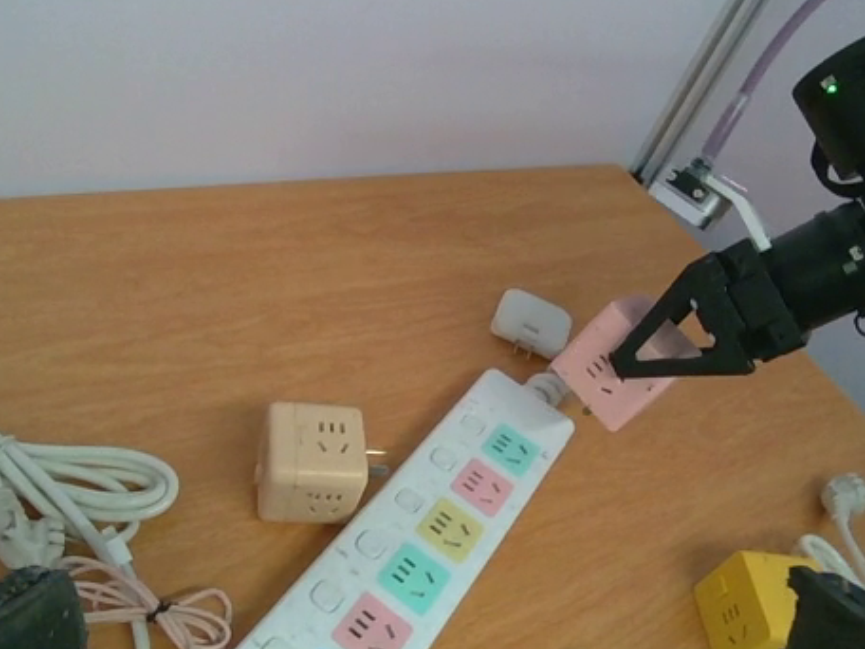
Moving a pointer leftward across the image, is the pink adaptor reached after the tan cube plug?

No

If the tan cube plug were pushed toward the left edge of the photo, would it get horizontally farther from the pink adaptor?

Yes

